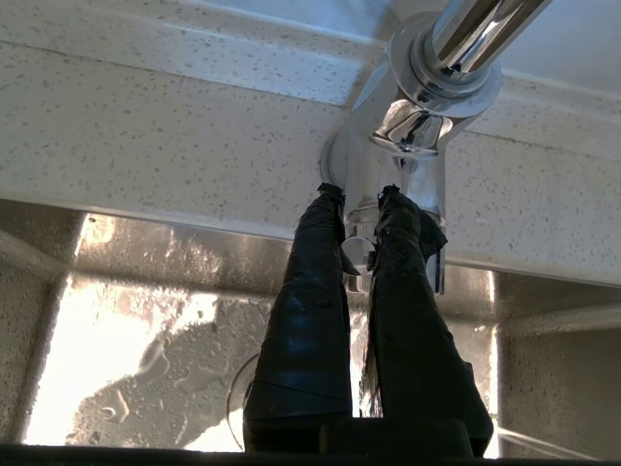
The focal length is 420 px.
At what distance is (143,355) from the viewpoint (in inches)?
16.44

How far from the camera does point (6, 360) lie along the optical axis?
0.333 meters

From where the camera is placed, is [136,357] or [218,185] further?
[136,357]

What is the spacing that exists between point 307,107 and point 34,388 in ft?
1.166

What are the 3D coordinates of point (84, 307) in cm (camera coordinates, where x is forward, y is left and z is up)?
(41.3, 22.4, -7.3)

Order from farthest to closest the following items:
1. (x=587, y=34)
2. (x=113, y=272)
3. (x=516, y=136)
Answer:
1. (x=113, y=272)
2. (x=516, y=136)
3. (x=587, y=34)

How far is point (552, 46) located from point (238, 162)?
7.22 inches

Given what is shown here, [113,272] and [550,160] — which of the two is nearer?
[550,160]

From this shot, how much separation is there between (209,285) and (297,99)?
0.743 ft

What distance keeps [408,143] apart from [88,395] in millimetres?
390

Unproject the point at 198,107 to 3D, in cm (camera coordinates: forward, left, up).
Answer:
(25.7, 6.8, 7.6)

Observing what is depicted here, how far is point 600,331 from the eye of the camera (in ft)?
1.216

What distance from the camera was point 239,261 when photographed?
1.022 feet

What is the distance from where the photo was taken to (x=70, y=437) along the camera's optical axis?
0.395 metres

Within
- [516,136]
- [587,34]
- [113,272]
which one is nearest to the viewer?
[587,34]

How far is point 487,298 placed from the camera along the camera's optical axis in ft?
1.197

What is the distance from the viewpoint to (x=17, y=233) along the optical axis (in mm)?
287

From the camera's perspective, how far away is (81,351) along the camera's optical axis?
40.7cm

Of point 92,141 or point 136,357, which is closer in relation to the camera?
point 92,141

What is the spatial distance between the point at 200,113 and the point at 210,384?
0.283m

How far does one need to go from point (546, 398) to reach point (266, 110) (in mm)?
390

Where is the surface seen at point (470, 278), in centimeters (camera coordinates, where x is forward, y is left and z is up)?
(30.5, -11.6, -3.3)

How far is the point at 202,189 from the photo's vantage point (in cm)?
24.8
